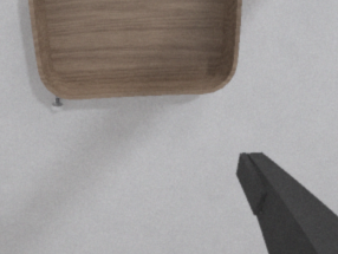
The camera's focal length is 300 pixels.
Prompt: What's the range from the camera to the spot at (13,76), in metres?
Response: It's 0.42 metres away.

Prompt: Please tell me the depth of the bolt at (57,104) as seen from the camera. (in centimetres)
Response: Approximately 44 centimetres.

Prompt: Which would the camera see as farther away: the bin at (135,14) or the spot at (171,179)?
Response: the spot at (171,179)

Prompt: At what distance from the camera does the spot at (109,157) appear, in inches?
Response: Roughly 20 inches.

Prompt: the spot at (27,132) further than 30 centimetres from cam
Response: Yes.

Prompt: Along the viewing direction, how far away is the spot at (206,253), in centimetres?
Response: It's 68 centimetres away.

